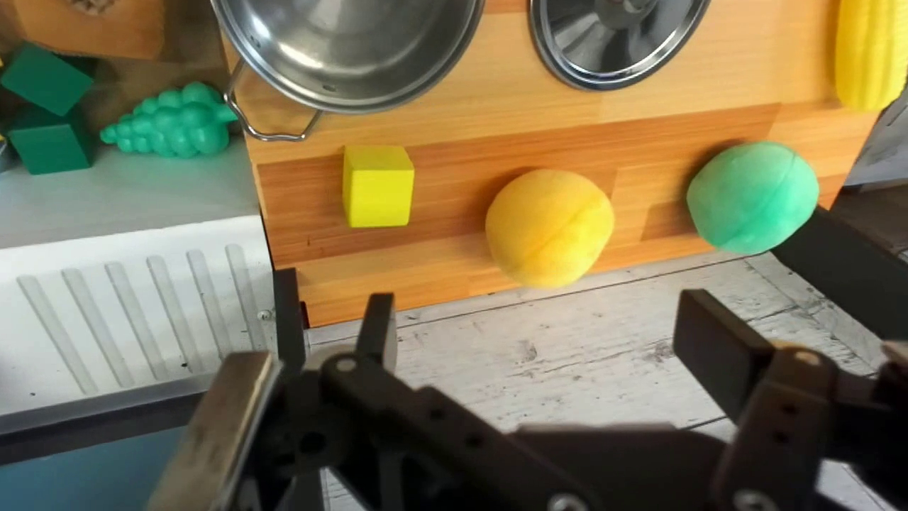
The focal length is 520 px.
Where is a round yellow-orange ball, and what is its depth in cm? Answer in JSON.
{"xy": [549, 227], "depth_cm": 24.3}
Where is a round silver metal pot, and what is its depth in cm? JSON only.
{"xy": [384, 79], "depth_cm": 21.9}
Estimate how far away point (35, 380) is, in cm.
27.3
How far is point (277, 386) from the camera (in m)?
0.106
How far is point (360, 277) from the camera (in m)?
0.292
